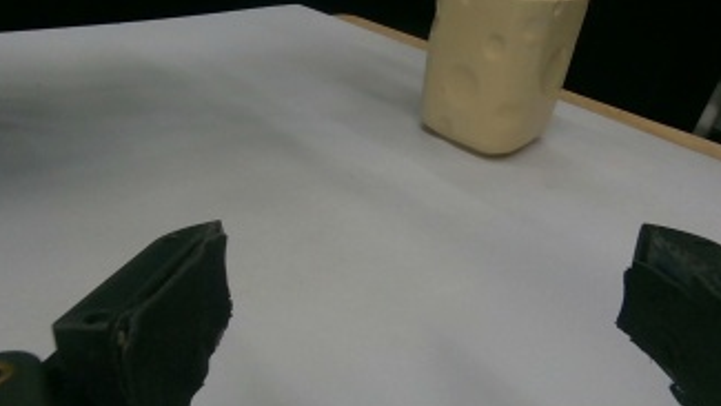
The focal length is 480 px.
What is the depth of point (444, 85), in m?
0.34
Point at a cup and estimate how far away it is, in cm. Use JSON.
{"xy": [504, 58], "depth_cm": 30.4}
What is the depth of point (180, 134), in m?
0.34
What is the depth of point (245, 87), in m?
0.42
